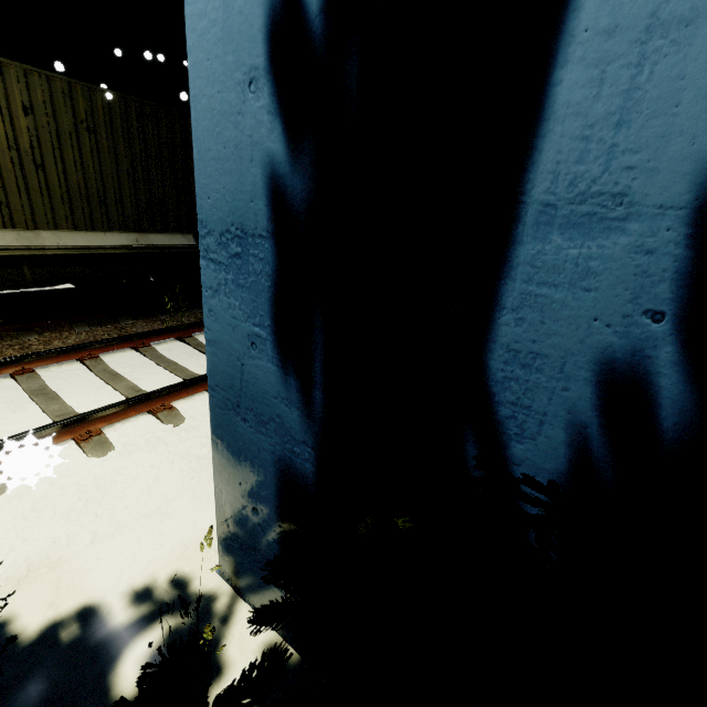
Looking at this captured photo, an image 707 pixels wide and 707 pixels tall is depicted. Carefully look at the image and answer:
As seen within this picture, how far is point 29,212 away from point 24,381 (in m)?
3.20

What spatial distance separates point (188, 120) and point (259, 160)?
795 centimetres

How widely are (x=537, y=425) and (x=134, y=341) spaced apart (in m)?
6.27

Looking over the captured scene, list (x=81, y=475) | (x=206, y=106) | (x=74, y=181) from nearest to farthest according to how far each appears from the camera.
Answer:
1. (x=206, y=106)
2. (x=81, y=475)
3. (x=74, y=181)

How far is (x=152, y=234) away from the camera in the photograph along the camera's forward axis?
24.4 feet

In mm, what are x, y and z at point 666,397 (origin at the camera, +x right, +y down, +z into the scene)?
(1101, 153, 1242)

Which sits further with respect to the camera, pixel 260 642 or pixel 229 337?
pixel 260 642

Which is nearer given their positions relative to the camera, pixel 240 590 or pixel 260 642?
pixel 260 642

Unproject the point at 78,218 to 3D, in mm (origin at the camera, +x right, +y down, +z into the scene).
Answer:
(-5005, -2467, 6445)

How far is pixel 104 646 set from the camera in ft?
7.09

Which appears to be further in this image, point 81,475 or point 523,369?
point 81,475

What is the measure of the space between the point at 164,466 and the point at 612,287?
12.7ft

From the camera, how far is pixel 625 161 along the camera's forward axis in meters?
1.15

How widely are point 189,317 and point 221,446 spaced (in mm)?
6834

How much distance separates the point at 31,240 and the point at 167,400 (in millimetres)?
4210

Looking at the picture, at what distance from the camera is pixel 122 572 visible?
2600 mm

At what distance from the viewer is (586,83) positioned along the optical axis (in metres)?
1.16

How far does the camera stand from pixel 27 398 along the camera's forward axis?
4.36 metres

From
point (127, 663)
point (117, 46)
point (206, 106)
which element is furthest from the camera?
point (117, 46)

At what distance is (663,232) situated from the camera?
1.14m

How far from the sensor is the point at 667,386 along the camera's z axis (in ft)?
4.04

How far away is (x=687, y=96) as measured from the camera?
104 cm

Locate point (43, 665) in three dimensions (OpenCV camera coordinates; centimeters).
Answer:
(-180, 181, 205)
